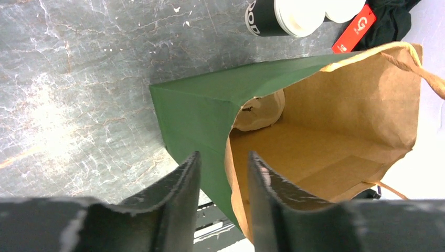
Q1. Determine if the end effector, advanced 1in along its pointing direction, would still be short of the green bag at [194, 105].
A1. Yes

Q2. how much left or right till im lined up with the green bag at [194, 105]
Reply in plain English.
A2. The left/right displacement of the green bag at [194, 105] relative to the tool tip is 2.4cm left.

